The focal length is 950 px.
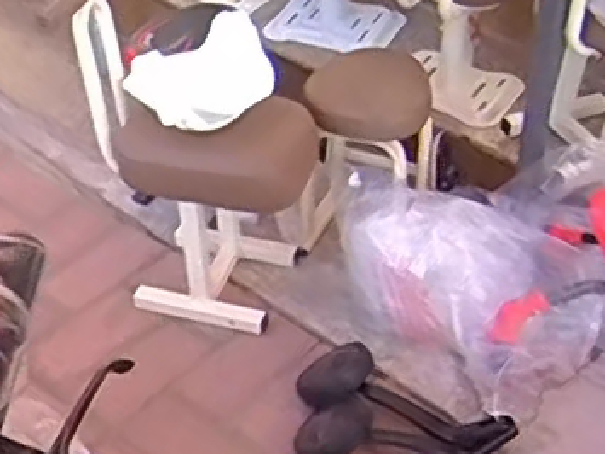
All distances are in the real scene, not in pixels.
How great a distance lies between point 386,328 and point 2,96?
3.127ft

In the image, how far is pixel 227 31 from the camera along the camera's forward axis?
1.226m

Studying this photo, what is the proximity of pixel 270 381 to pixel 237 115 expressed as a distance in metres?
0.376

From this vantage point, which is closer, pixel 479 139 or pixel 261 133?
pixel 261 133

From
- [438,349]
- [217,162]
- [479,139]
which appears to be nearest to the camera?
[217,162]

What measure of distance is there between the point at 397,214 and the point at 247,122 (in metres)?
0.244

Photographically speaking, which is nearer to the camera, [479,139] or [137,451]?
[137,451]

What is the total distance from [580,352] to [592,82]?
0.654 meters

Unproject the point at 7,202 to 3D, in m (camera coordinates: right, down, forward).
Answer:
(-0.487, -0.041, 1.588)

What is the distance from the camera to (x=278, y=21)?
1.778m

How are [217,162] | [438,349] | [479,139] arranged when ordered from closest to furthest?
[217,162] → [438,349] → [479,139]

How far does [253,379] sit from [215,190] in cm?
28.2

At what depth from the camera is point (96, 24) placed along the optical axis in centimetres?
122.2

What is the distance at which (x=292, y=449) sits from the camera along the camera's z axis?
1.208 metres

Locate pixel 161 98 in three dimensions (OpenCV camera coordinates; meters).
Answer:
(-0.178, -0.162, 1.201)

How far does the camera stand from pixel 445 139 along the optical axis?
1.572 m

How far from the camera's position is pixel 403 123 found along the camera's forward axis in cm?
134.0

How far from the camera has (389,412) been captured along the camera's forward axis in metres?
1.223

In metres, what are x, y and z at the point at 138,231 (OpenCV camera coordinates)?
(-0.265, 0.007, 1.552)

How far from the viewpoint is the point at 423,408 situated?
1.258 meters

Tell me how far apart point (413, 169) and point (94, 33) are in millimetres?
554

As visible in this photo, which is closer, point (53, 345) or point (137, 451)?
point (137, 451)

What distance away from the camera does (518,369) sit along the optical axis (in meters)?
1.190
